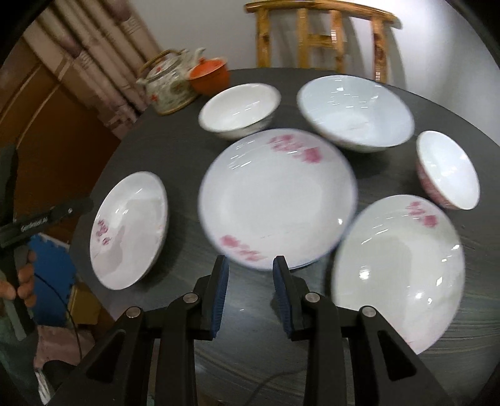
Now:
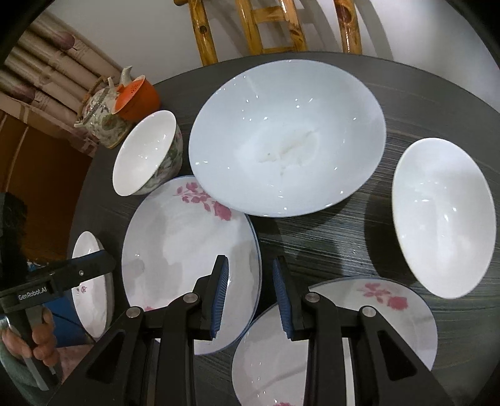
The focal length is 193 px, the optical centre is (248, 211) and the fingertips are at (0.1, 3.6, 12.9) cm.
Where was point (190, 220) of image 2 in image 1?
[277, 164]
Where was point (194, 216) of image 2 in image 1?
[281, 161]
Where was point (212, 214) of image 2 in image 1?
[299, 160]
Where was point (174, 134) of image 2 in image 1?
[276, 100]
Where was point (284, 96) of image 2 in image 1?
[351, 98]
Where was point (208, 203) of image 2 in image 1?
[298, 152]
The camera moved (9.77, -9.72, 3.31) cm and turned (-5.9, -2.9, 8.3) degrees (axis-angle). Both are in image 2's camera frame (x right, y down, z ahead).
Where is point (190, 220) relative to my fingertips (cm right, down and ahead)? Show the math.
Same point in image 1: (277, 164)
Lens distortion: small
Without the rotation = (277, 164) rotated by (5.9, 2.9, -8.3) degrees = (279, 137)
Shift in x = 279 − 190 = 89 px
Pixels from centre = 279 − 248 = 31 px
Depth = (focal length × move right − pixels from centre × move ahead) / shift = (193 × 9.77 − 31 × 3.31) / 89 = (1885.61 − 102.61) / 89 = 1783 / 89 = 20.0 cm
Right of the camera ≈ -6.3 cm
Down from the camera ≈ 0.9 cm
Offset = (right, down, depth) − fingertips = (-6.3, 0.9, 20.0) − (0.1, 3.6, 12.9) = (-6.4, -2.7, 7.1) cm
Would closing now pinch that exact spot? no
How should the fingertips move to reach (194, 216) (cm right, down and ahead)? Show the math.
Same point in image 1: (281, 161)
Lens distortion: small
Without the rotation = (281, 161) rotated by (5.9, 2.9, -8.3) degrees = (283, 133)
Shift in x = 283 − 194 = 89 px
Pixels from centre = 283 − 248 = 35 px
Depth = (focal length × move right − pixels from centre × move ahead) / shift = (193 × 9.77 − 35 × 3.31) / 89 = (1885.61 − 115.85) / 89 = 1769.76 / 89 = 19.9 cm
Right of the camera ≈ -5.8 cm
Down from the camera ≈ 0.5 cm
Offset = (right, down, depth) − fingertips = (-5.8, 0.5, 19.9) − (0.1, 3.6, 12.9) = (-5.9, -3.1, 7.0) cm
Would closing now pinch that exact spot? no
